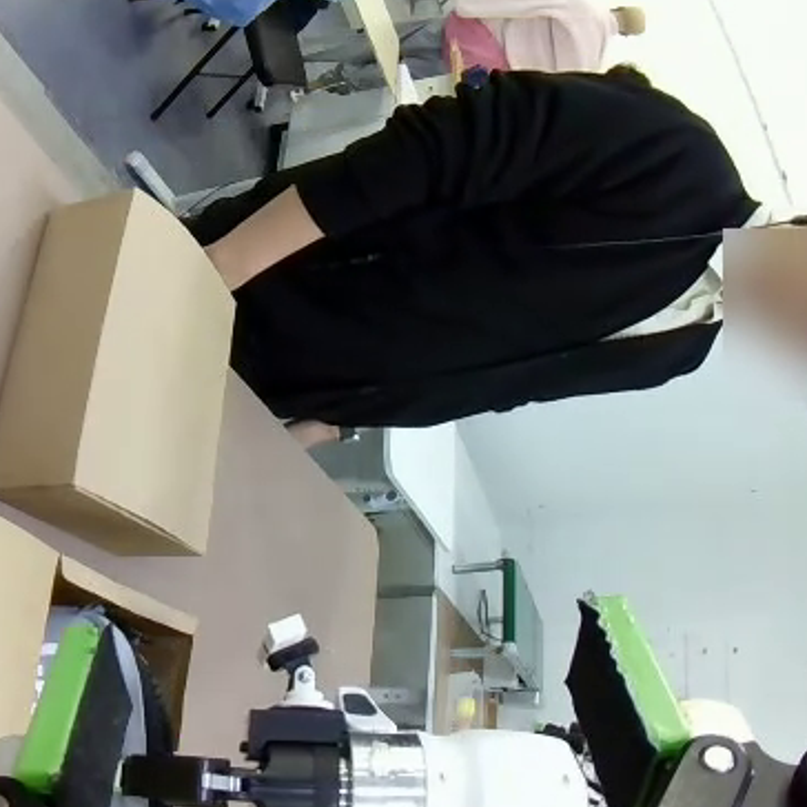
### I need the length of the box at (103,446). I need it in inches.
10.6 inches

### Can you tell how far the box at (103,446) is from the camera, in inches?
21.0 inches

